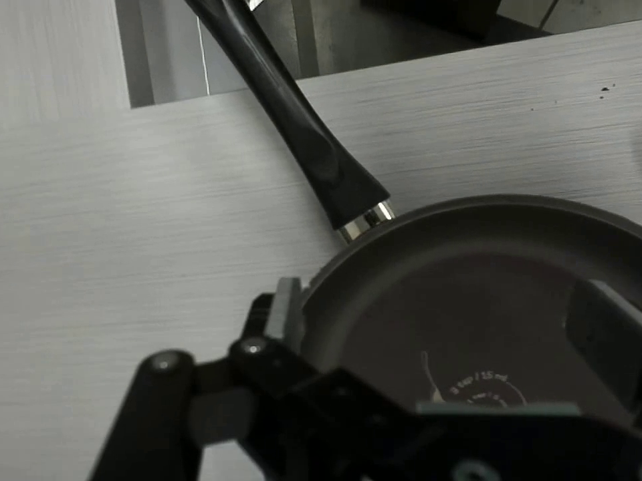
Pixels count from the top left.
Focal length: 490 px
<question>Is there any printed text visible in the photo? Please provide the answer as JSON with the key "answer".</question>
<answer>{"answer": "yes"}</answer>
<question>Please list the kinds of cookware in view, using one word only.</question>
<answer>Pan</answer>
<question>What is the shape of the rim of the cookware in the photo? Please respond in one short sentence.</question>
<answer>The rim is round.</answer>
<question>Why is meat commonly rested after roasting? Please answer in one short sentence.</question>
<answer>Resting helps the meat retain its juices when it is cut.</answer>
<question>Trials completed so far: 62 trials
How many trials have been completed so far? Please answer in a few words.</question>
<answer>62 trials</answer>
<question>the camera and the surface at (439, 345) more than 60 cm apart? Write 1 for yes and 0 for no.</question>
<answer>0</answer>
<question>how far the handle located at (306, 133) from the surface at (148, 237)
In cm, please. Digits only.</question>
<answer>18.9</answer>
